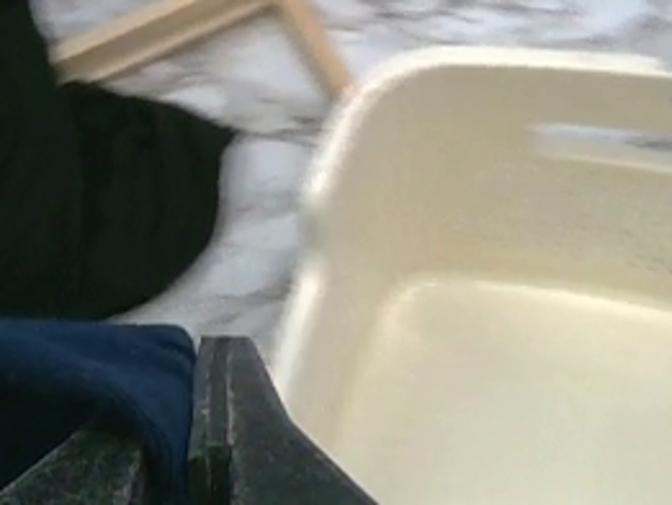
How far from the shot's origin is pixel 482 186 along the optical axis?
1.572 ft

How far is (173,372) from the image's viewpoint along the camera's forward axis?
0.12 m

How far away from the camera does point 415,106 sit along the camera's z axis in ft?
1.36

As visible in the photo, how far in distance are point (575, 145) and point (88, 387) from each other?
1.168 ft

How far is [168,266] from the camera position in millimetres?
579

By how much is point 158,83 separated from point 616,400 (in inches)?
13.07

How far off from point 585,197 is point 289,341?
0.545 feet

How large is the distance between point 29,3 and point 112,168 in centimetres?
11.1

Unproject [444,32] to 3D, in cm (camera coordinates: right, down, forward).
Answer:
(6.7, -13.9, 64.4)

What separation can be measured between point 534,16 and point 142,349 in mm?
559

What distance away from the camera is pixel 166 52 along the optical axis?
64.2cm

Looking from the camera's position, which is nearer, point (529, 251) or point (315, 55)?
point (529, 251)

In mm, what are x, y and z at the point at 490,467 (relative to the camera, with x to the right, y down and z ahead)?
(77, 108, 522)

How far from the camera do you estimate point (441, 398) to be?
1.767ft

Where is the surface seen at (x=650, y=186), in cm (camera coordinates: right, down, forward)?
(13.7, -2.9, 45.7)

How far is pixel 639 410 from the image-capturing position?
530 mm

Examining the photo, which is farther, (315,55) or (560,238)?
(315,55)

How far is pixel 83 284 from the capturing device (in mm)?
574

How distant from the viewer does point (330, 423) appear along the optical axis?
1.651ft

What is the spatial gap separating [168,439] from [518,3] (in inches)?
23.28
